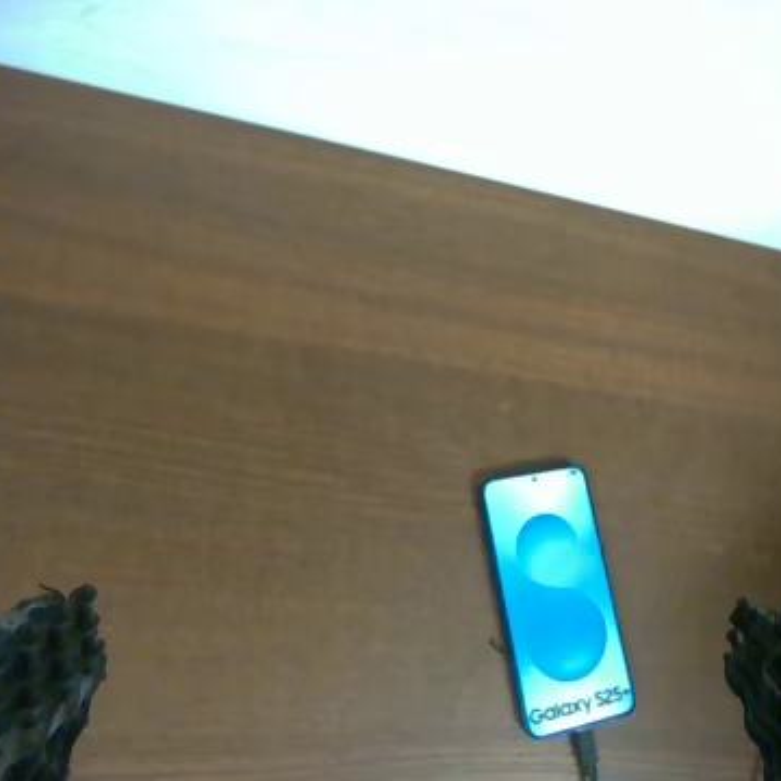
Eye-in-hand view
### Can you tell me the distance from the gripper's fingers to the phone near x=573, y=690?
38.0 cm

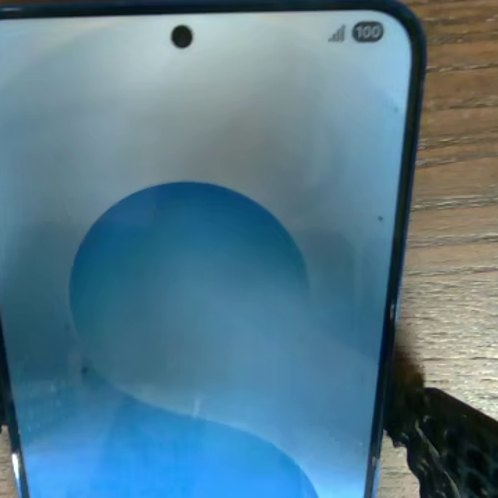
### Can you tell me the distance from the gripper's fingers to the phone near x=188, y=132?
5.7 cm

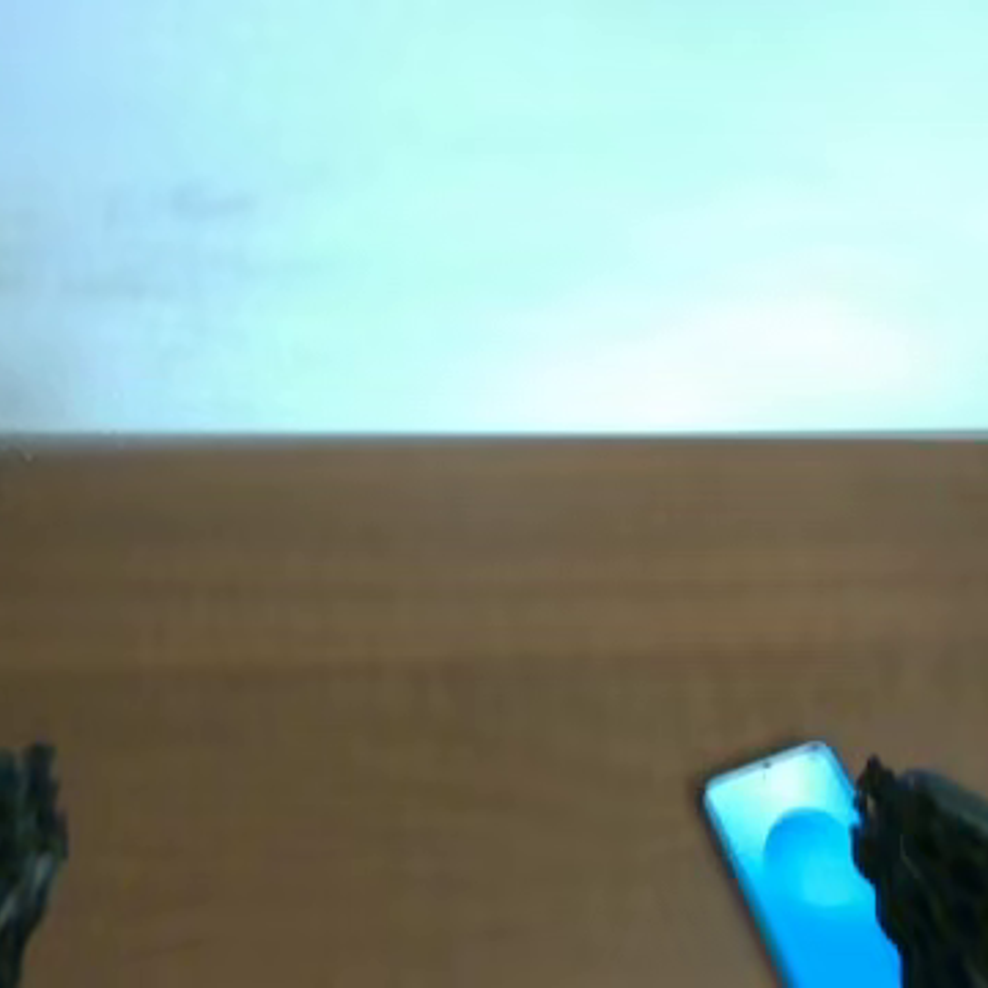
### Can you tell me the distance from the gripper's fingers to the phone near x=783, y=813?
39.1 cm

